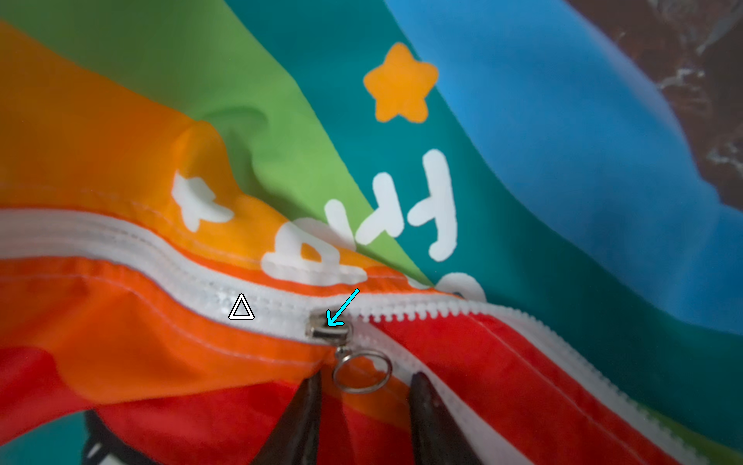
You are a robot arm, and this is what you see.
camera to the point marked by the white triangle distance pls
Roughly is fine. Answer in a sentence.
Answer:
It's roughly 0.08m from the lens.
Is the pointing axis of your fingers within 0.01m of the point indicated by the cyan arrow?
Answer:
No.
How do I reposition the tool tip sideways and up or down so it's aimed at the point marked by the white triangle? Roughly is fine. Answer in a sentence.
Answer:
Correction is 0.04m to the left and 0.03m up.
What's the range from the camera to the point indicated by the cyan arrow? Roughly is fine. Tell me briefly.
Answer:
0.08m, roughly.
